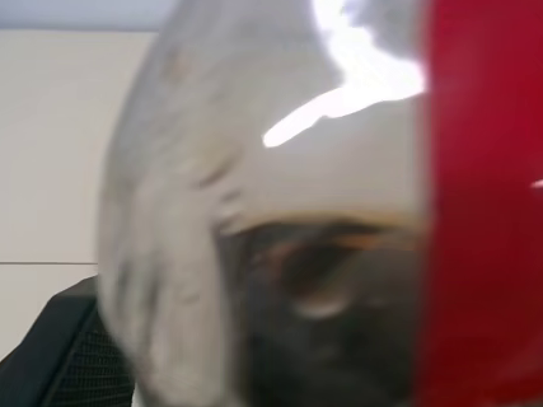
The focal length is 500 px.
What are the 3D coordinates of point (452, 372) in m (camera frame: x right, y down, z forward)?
(0.025, 0.024, 0.068)

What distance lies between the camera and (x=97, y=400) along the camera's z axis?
70mm

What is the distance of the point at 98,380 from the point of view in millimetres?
71

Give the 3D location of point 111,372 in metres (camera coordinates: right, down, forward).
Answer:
(-0.024, 0.026, 0.074)

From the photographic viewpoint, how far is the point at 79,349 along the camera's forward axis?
0.219 ft

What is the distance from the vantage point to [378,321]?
84 millimetres

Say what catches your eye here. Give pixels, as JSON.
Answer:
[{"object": "bottle", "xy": [407, 242]}]

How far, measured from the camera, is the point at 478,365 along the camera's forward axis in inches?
2.97

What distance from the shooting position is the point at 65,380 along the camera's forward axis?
6.3cm

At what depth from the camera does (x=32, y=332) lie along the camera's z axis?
0.227 feet

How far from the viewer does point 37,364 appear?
63 millimetres
